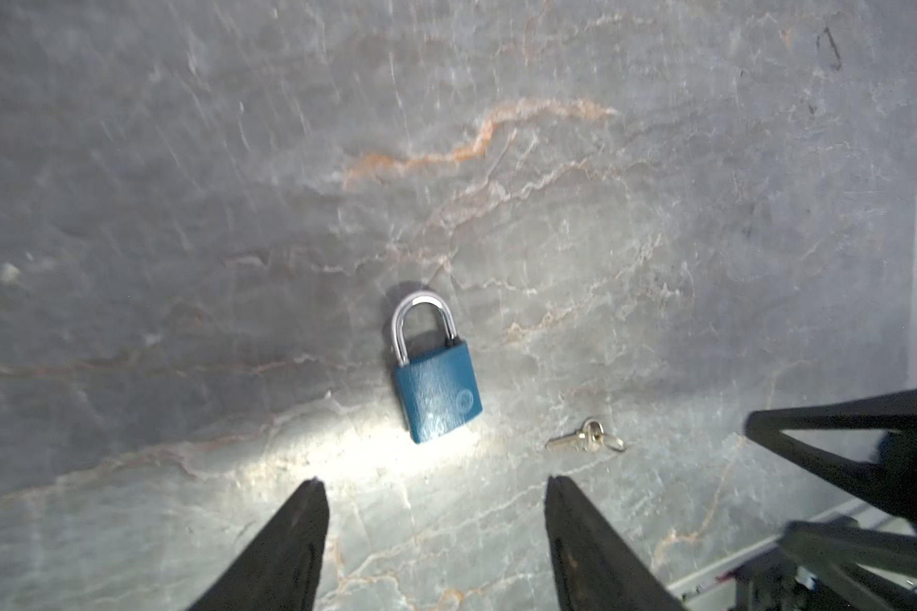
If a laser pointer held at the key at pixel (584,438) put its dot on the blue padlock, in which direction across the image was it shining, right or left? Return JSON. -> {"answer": "left"}
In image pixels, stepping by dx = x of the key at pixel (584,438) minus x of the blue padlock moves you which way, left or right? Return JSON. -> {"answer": "right"}
